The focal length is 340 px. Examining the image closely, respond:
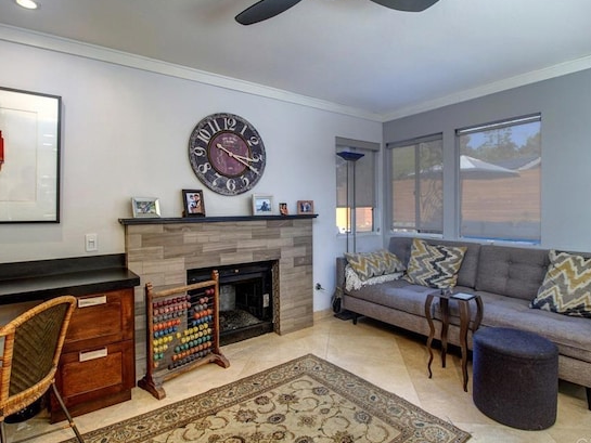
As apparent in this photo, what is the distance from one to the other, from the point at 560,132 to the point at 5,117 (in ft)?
14.2

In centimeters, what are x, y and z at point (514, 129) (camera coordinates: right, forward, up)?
(217, 341, 91)

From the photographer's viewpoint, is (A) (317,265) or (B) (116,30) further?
(A) (317,265)

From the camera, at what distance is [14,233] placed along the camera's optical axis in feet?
7.61

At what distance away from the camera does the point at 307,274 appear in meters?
3.70

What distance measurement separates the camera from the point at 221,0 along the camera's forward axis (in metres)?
2.04

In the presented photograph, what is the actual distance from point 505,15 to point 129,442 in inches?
135

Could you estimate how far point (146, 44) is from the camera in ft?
8.40

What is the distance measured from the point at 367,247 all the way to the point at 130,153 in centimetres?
295

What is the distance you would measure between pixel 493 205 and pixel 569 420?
2.08 m

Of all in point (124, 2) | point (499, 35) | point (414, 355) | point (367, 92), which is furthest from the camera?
point (367, 92)

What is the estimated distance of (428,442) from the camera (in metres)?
1.88

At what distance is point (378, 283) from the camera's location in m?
3.63

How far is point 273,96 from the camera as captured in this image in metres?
3.56

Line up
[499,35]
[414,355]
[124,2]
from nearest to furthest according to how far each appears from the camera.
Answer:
1. [124,2]
2. [499,35]
3. [414,355]

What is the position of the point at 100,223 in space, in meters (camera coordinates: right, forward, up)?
(-1.49, 2.61, -0.02)

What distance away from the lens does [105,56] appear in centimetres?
262

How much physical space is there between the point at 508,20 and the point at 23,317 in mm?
3205

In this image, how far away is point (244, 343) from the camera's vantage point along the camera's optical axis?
3259 mm

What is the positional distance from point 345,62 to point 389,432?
2722 mm

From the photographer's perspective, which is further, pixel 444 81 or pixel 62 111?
pixel 444 81

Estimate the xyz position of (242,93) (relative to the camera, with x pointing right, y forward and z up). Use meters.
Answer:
(-0.52, 3.36, 1.25)

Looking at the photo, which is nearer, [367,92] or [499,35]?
[499,35]
